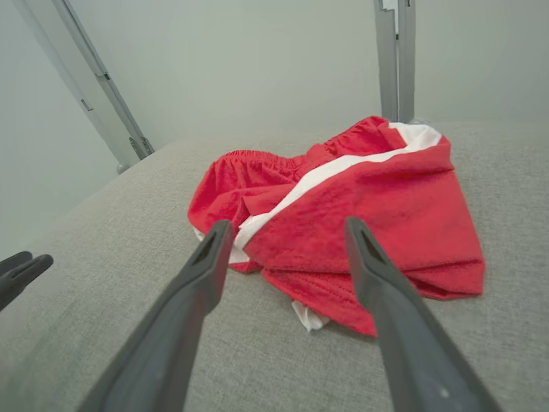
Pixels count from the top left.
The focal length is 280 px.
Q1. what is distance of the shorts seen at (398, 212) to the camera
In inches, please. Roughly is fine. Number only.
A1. 7

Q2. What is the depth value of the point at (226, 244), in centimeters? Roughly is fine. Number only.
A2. 10

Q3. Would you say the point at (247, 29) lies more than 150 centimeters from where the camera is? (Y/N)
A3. N

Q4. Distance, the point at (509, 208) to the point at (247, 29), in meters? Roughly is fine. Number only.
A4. 0.70

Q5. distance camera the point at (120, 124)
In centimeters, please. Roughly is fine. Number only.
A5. 111

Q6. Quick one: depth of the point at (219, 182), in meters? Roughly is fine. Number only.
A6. 0.27

